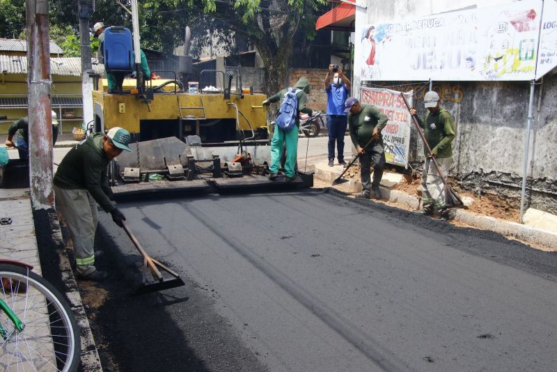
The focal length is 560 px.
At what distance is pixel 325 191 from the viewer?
8.66 metres

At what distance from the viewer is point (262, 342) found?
371cm

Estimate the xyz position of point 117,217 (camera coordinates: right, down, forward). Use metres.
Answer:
(-1.33, 0.26, 4.61)

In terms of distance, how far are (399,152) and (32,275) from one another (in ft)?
22.7

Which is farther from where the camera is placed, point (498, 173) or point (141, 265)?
point (498, 173)

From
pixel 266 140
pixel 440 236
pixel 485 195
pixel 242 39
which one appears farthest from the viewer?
pixel 242 39

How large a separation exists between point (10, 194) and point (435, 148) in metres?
5.74

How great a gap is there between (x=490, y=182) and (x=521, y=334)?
4.02 metres

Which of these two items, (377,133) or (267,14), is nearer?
(377,133)

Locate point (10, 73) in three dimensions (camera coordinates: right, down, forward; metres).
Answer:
(-8.84, -3.70, 18.38)

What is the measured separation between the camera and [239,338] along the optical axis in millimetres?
3762

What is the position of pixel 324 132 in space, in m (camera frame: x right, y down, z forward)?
(1.60, -1.86, 19.27)

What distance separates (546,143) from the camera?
6594 millimetres

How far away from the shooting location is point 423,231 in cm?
650

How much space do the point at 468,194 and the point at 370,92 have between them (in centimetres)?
274

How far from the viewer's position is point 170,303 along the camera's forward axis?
14.4ft

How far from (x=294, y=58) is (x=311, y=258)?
17.8m

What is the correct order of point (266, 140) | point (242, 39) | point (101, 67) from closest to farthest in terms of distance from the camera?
point (266, 140), point (101, 67), point (242, 39)

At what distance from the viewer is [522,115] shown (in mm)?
6973

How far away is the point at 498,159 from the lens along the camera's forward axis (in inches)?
291

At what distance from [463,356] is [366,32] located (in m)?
7.34

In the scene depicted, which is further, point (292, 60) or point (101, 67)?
point (292, 60)

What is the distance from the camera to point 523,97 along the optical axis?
6.93m
